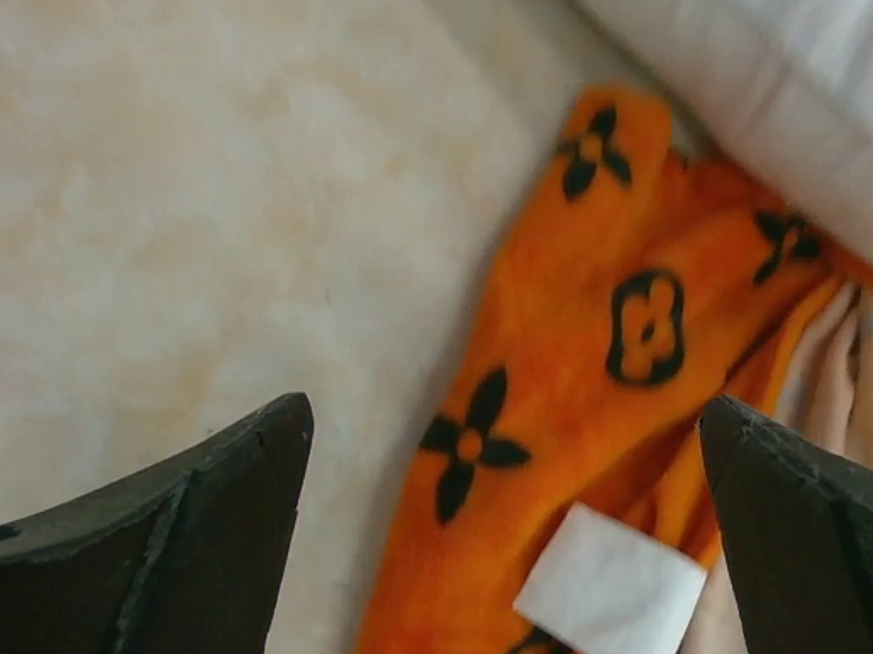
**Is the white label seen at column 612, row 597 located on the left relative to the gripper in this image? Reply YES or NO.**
NO

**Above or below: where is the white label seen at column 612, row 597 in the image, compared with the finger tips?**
below

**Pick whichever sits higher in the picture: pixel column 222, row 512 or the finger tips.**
the finger tips

